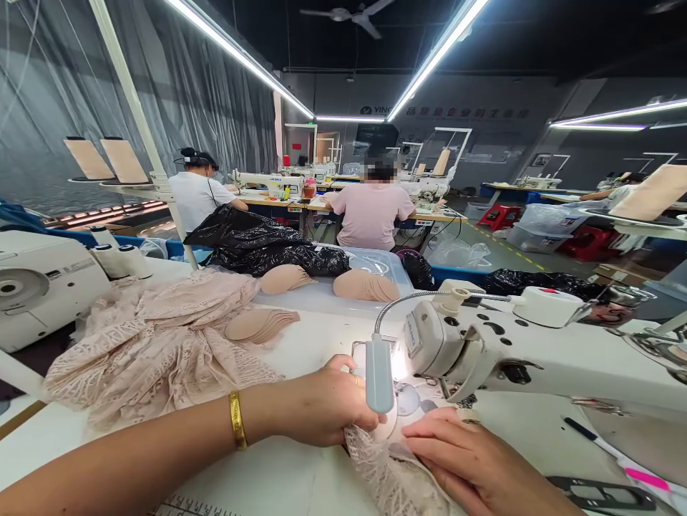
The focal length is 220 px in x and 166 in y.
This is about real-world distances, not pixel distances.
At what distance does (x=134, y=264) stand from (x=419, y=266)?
75.2cm

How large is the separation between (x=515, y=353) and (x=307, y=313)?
1.144ft

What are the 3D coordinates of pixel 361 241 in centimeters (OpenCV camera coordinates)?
(9.4, -12.4, 128.6)

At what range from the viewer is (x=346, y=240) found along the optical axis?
1326 millimetres

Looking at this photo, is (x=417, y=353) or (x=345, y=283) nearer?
(x=417, y=353)

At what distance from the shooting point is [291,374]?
13.11 inches

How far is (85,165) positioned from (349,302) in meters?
0.731

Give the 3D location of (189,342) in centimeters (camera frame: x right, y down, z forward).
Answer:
(-23.7, 17.2, 31.2)

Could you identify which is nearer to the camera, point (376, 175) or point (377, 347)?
point (377, 347)

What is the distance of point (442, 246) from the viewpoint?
5.912 feet

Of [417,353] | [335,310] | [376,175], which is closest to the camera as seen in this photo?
[417,353]

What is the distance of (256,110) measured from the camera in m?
3.824

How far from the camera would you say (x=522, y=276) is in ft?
2.194

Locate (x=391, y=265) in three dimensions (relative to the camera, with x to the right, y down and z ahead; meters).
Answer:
(0.142, 0.033, 0.710)

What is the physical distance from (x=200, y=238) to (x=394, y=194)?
39.92 inches

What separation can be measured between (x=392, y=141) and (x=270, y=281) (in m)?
5.761

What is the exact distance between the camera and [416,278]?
2.183 feet

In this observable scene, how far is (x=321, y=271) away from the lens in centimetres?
56.4

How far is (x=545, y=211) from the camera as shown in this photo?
2.692 metres

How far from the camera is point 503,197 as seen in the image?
4723 mm

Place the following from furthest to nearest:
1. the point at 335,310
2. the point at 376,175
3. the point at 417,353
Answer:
the point at 376,175 → the point at 335,310 → the point at 417,353

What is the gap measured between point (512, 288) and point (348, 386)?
0.611 meters
